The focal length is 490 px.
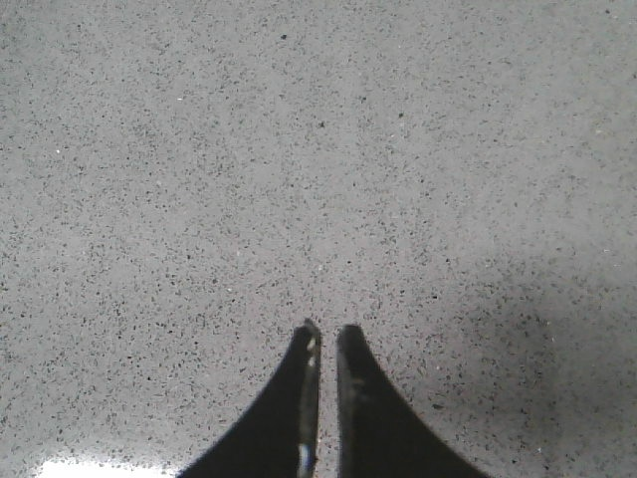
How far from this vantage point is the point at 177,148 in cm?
38.0

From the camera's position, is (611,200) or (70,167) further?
(70,167)

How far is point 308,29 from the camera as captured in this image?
40.9 cm

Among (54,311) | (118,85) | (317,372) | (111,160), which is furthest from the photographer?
(118,85)

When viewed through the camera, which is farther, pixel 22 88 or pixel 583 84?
pixel 22 88

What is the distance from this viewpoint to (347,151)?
36.3 cm

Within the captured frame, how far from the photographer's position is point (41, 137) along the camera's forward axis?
1.308 feet

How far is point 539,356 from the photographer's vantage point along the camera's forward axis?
298 mm

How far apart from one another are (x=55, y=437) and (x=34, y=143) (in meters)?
0.23

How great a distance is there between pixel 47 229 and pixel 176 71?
0.16 metres

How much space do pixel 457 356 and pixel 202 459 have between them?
261 mm

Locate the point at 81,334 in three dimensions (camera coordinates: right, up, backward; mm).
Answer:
(-164, -72, -335)

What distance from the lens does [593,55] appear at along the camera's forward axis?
0.37 meters

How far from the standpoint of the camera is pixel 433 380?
299 mm

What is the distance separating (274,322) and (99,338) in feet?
0.40

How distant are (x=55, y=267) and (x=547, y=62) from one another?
39.5 cm

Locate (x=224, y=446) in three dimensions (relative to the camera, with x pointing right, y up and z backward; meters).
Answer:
(-0.014, -0.031, -0.070)

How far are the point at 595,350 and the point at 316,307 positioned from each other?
17.2 cm

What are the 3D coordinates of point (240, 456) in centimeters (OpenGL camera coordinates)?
(-1.1, -3.1, -6.6)

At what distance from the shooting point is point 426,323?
31.2 cm

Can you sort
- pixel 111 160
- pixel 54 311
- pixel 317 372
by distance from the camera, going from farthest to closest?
pixel 111 160 → pixel 54 311 → pixel 317 372

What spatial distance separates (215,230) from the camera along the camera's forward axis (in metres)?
0.35

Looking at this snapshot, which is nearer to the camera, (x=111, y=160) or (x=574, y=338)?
(x=574, y=338)
